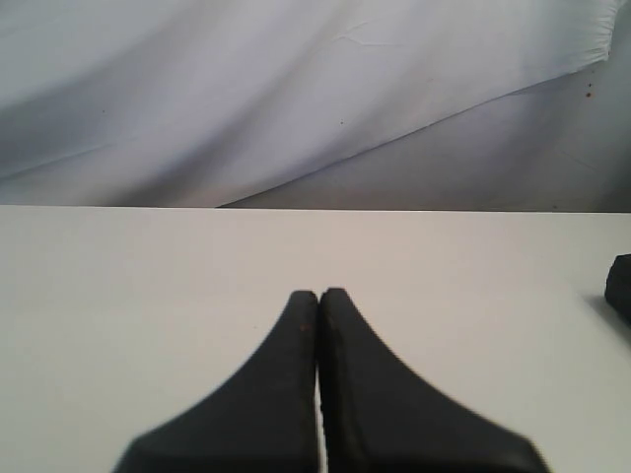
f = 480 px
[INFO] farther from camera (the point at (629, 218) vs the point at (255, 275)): the point at (629, 218)
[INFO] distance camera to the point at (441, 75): 92.4 centimeters
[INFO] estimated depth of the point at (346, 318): 9.9 centimeters
